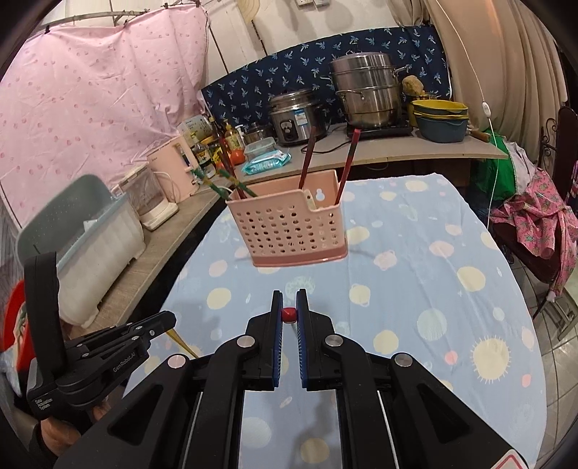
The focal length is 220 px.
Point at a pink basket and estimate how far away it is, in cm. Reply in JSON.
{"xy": [281, 233], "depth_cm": 38.2}
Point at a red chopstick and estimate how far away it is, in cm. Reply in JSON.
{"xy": [356, 132], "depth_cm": 23.7}
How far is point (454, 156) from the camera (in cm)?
55.9
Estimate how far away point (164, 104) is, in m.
0.901
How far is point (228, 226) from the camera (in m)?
0.594
